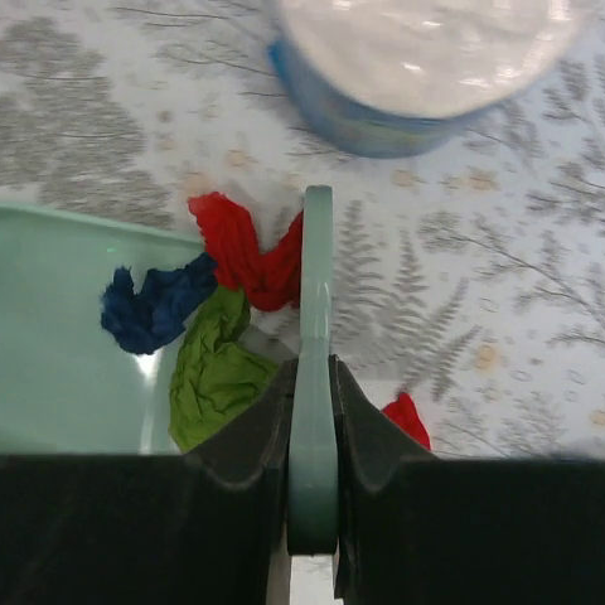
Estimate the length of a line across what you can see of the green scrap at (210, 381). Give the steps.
Real size ≈ 7.5 cm
Edge pixels: (174, 440), (249, 320)
Size in the image = √((249 − 174)² + (440 − 320)²) = 142 px
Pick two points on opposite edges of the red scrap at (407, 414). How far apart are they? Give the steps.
Real size ≈ 2.8 cm
Edge pixels: (395, 402), (429, 436)
Size in the image = √((429 − 395)² + (436 − 402)²) = 48 px
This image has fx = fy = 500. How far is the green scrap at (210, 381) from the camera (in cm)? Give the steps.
Depth = focal length × real size ÷ size in the image = 500 × 7.5 ÷ 142 = 26.4 cm
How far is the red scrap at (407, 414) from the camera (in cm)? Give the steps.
Depth = focal length × real size ÷ size in the image = 500 × 2.8 ÷ 48 = 29.2 cm
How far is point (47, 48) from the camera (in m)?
0.25
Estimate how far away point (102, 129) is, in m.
0.25
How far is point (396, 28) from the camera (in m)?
0.15
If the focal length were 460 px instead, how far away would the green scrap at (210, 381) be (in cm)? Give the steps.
Depth = focal length × real size ÷ size in the image = 460 × 7.5 ÷ 142 = 24.3 cm
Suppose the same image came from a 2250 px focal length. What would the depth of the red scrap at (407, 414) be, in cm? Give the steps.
Depth = focal length × real size ÷ size in the image = 2250 × 2.8 ÷ 48 = 131.2 cm
